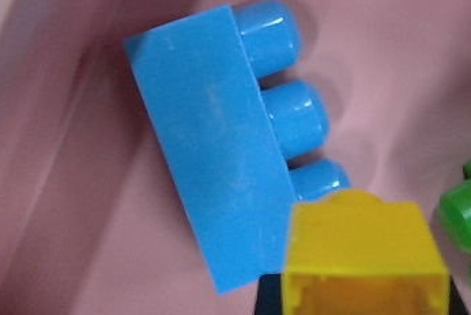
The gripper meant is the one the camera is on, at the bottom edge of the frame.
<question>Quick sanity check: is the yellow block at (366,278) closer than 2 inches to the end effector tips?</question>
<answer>Yes.</answer>
